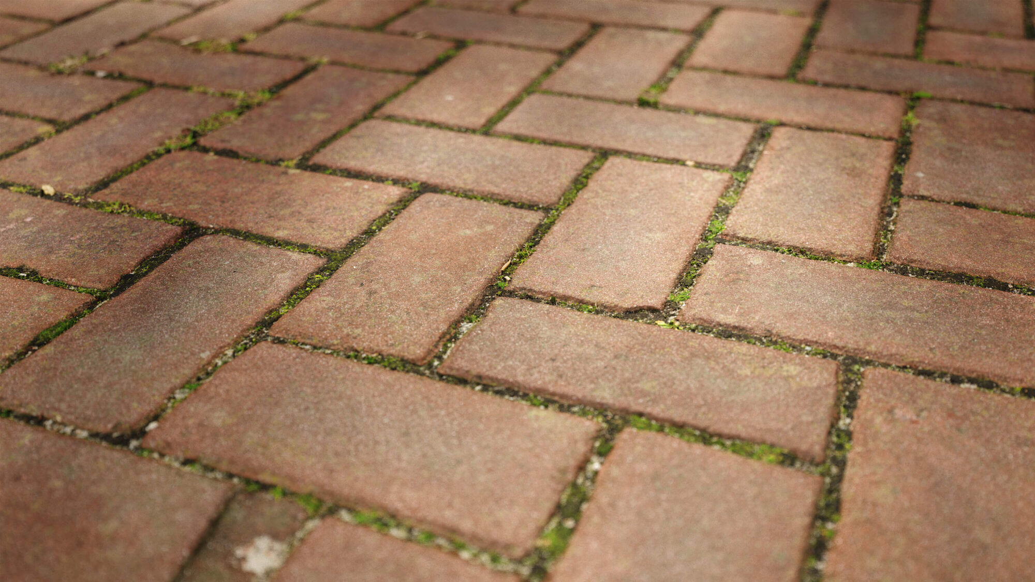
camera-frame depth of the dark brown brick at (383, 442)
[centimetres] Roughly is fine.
50 cm.
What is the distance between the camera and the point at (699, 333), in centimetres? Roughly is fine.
57 cm.
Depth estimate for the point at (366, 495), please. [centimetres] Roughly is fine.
47 cm.
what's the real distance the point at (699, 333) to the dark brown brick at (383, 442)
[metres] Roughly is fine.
0.18 m.
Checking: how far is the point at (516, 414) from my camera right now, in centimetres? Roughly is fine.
51 cm.
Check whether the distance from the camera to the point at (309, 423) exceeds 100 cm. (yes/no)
No.
